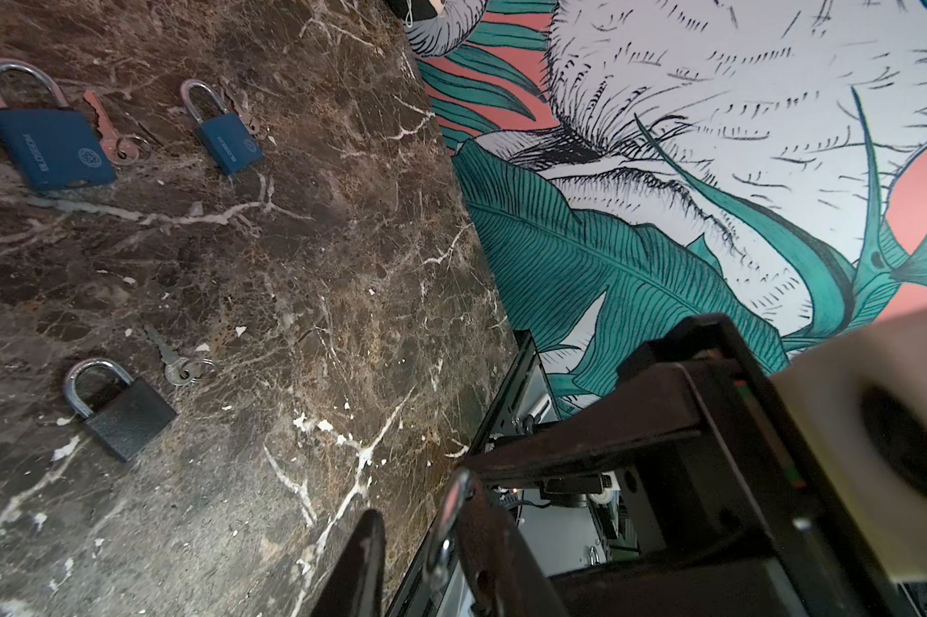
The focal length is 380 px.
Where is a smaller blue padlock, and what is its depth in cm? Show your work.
Pixel: (227, 139)
Edge pixels: (199, 137), (233, 113)
Apparent size = √((233 − 199)² + (137 − 113)²) = 42 px
Actual size ≈ 3.2 cm
Distance = focal length × actual size / apparent size = 380 × 3.2 / 42 = 29.0 cm
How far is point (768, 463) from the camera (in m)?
0.107
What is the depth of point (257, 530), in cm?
25.4
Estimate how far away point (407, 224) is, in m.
0.485
